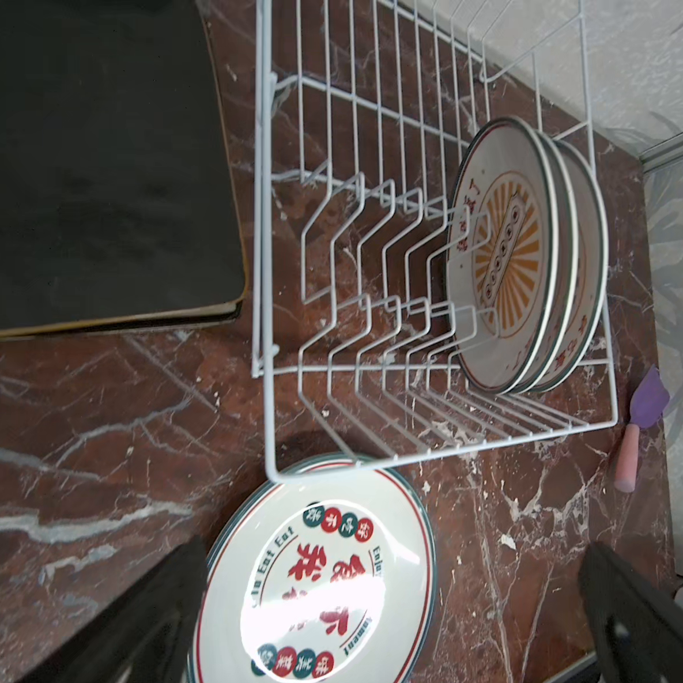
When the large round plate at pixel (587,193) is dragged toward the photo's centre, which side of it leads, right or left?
left
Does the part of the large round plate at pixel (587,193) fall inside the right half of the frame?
yes
